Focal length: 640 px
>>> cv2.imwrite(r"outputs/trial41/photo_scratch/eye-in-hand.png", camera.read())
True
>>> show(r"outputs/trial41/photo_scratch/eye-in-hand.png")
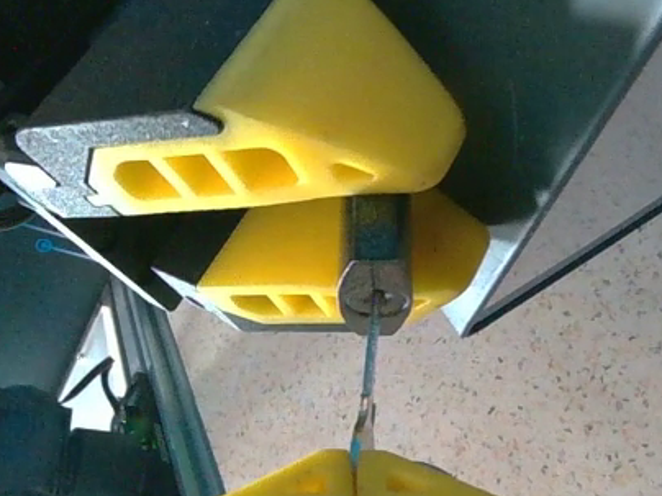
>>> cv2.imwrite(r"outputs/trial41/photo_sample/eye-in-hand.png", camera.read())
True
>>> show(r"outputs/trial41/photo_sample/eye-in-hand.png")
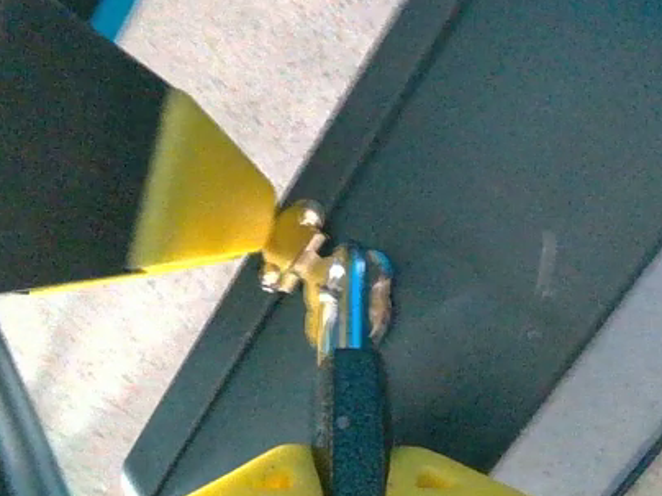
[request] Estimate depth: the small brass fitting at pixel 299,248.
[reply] Depth: 14.0 cm.
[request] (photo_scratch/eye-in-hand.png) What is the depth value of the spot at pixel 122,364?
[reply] About 67.5 cm.
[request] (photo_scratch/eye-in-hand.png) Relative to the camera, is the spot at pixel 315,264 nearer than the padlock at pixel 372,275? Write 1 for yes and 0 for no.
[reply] 0
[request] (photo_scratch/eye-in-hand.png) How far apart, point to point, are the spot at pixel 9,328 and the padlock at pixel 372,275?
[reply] Roughly 78.1 cm.
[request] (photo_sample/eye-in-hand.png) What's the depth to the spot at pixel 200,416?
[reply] It's roughly 15.5 cm from the lens.
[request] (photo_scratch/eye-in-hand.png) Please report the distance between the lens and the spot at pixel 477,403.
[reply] 28.3 cm or so.
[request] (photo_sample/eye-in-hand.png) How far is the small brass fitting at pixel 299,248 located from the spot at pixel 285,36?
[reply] About 28.1 cm.
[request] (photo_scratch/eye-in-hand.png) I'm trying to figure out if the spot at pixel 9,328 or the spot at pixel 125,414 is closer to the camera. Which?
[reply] The spot at pixel 125,414 is closest.
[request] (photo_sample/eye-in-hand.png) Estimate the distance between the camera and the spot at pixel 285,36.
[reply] Somewhere near 38.9 cm.
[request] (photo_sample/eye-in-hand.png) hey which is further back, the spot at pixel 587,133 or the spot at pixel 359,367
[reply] The spot at pixel 587,133 lies farther out.
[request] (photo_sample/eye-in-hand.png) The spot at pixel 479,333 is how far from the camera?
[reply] Maybe 11.4 cm.
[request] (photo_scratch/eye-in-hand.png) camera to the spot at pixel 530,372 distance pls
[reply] Roughly 26.6 cm.
